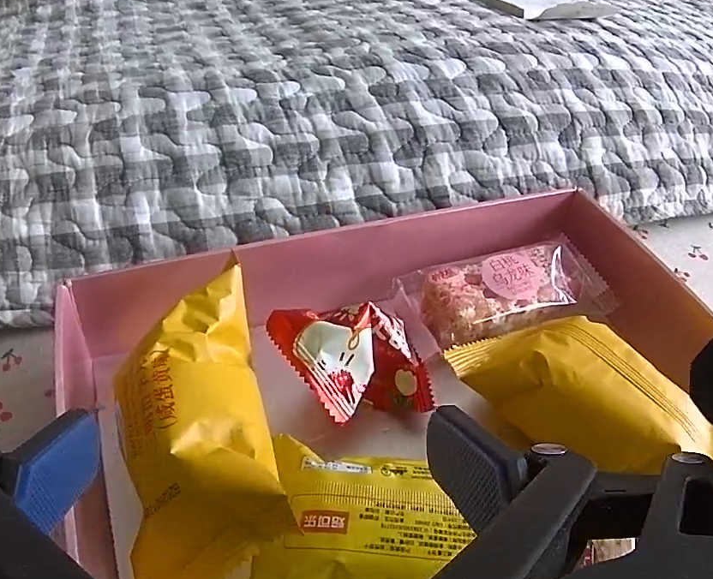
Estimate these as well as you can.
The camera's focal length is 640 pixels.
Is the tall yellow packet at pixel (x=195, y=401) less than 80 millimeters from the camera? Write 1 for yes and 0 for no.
0
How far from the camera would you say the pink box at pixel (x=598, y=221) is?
299 millimeters
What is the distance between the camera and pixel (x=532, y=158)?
339 millimeters
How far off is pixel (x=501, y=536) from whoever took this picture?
77 millimeters
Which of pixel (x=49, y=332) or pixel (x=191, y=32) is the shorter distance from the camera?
Pixel (x=49, y=332)
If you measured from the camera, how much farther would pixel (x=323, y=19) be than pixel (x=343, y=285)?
141 millimeters
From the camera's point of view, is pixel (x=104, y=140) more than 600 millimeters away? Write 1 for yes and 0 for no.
0
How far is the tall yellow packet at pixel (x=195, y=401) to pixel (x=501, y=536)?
124 millimeters
